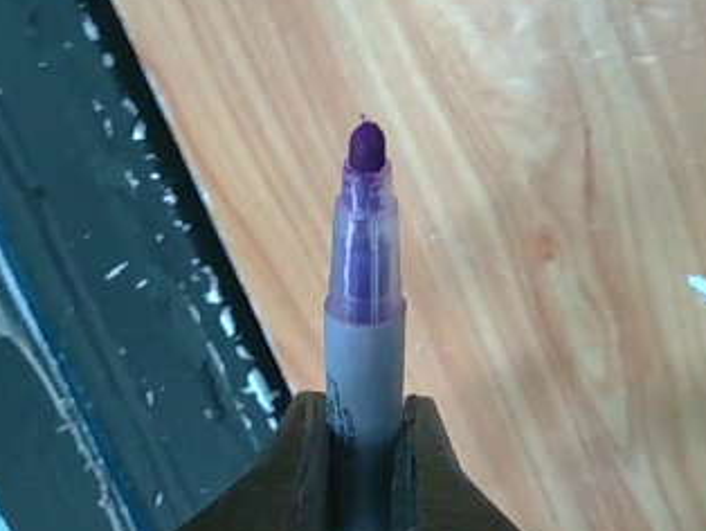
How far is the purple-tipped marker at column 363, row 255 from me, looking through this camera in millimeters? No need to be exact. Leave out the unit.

107

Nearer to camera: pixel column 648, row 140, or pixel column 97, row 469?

pixel column 648, row 140

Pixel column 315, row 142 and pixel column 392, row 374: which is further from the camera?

pixel column 315, row 142

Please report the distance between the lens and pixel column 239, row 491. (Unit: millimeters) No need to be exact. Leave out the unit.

101

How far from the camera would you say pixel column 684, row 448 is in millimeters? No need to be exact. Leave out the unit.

163

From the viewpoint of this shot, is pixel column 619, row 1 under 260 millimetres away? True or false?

true

